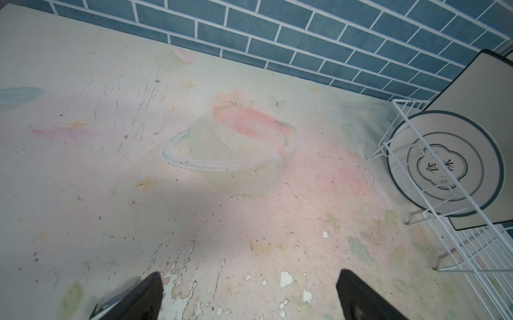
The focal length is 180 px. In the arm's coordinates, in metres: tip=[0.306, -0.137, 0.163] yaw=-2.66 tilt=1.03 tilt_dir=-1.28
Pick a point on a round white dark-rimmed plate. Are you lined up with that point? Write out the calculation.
Round white dark-rimmed plate: pixel (460, 141)
Spot straight below the gripper: (209, 286)
Error right in the image ≈ 0.353 m
Error up in the image ≈ 0.181 m
Image right, in the arm's axes = (cos(yaw), sin(yaw)) = (cos(-2.66), sin(-2.66)) = (-0.886, -0.463)
Image up, in the arm's axes = (-sin(yaw), cos(yaw)) = (0.463, -0.886)
Move = error right * image right + error up * image up = 0.353 * (-0.886, -0.463) + 0.181 * (0.463, -0.886) = (-0.229, -0.324) m
Target = tip + move = (0.306, -0.137) + (-0.229, -0.324) = (0.077, -0.461) m
Distance to move = sqrt((-0.229)^2 + (-0.324)^2) = 0.397 m
Lined up (within 0.02 m)? 0.397 >= 0.02, so no
